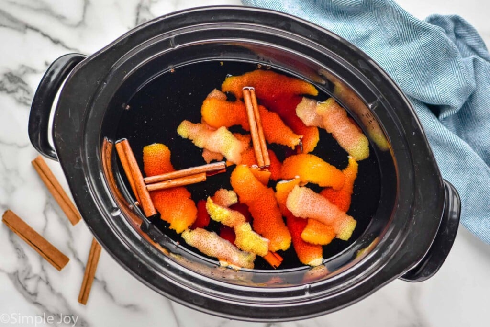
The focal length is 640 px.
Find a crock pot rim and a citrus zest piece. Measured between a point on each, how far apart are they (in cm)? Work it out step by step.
Crock pot rim: at (77, 150), depth ~ 57.2 cm
Citrus zest piece: at (170, 197), depth ~ 60.9 cm
Gap in the image plane ~ 9.1 cm
Depth gap = 60.9 - 57.2 = 3.7 cm
Total distance = sqrt(gap in the image plane**2 + depth gap**2) = sqrt(9.1**2 + 3.7**2) = 9.8 cm
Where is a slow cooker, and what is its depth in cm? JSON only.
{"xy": [281, 47], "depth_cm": 58.1}
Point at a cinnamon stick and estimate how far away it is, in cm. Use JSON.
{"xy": [187, 172], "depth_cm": 60.3}
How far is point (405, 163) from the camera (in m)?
0.570
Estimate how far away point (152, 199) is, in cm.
61.1
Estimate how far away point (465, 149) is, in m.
0.621
